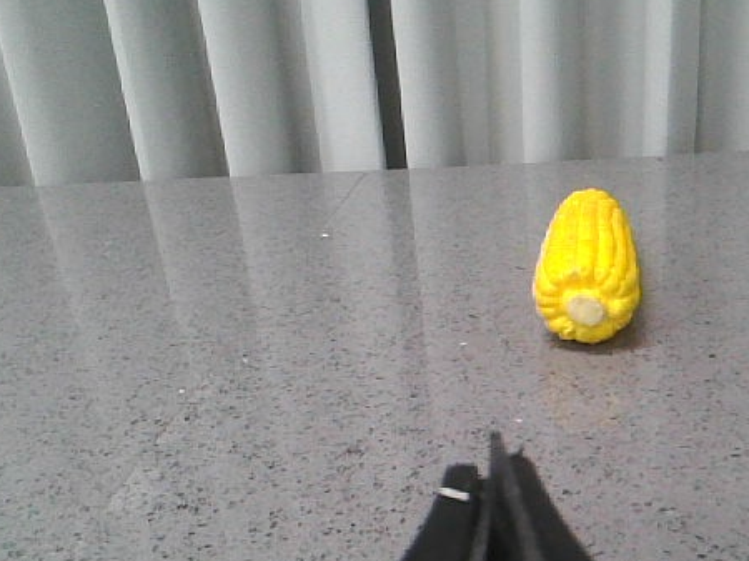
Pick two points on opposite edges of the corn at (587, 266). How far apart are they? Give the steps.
True size ≈ 5.0 cm
Edge pixels: (536, 266), (639, 266)
Size in pixels = 639 − 536 = 103 px
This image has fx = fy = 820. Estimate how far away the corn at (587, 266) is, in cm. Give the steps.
Depth = focal length × true size ÷ size in pixels = 820 × 5.0 ÷ 103 = 39.8 cm
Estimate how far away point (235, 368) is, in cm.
40.1
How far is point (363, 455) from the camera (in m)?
0.322
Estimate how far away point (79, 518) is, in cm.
29.7
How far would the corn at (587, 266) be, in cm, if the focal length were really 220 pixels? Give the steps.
Depth = focal length × true size ÷ size in pixels = 220 × 5.0 ÷ 103 = 10.7 cm
